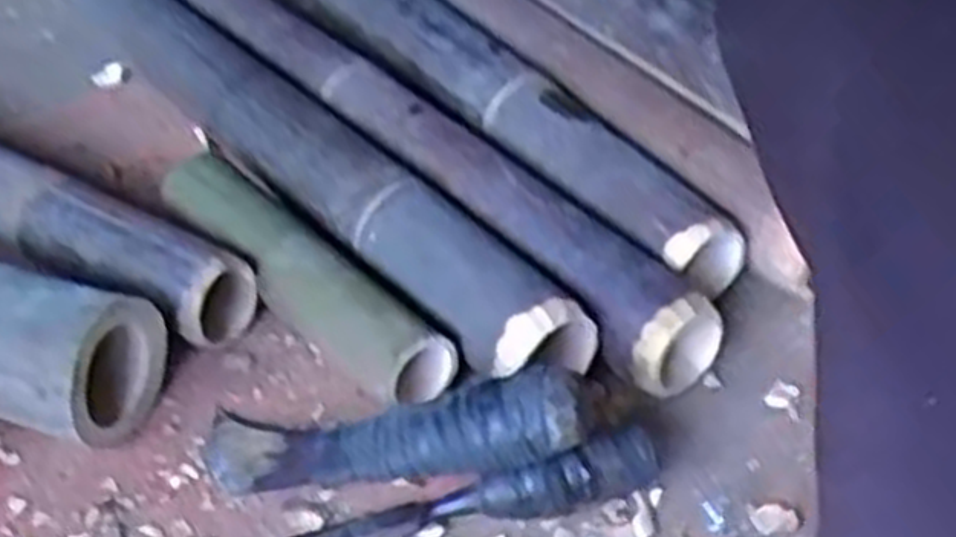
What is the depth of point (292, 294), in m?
0.700
